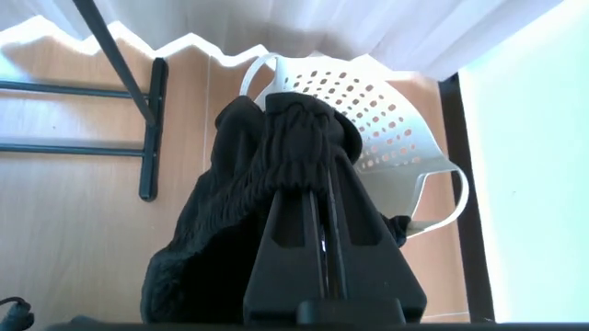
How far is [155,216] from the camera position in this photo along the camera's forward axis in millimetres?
797

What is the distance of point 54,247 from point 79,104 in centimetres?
38.2

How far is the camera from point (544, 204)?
771mm

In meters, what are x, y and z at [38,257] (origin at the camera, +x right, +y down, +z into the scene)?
(-0.620, 0.223, 0.712)

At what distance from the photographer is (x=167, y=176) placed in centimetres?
82.8

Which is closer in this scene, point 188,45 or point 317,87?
point 317,87

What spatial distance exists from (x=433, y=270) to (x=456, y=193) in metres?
0.28

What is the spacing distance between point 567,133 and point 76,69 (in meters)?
1.30

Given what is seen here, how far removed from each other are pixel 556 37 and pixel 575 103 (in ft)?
0.60

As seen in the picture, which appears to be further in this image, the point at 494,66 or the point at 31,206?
the point at 494,66

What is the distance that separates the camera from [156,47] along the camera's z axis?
88.0cm

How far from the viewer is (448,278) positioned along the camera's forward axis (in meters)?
0.96

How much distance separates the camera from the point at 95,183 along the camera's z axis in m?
0.78

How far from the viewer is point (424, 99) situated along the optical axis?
1.11 meters

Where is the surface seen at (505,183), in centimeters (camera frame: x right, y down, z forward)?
(61.8, 5.3, 87.5)

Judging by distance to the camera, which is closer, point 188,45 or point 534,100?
point 534,100

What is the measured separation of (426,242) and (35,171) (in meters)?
1.14

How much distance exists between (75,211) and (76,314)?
0.819 feet

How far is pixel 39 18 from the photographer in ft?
2.73

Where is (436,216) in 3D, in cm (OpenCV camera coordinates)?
(47.6, 17.2, 100.5)

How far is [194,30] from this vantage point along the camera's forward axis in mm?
879
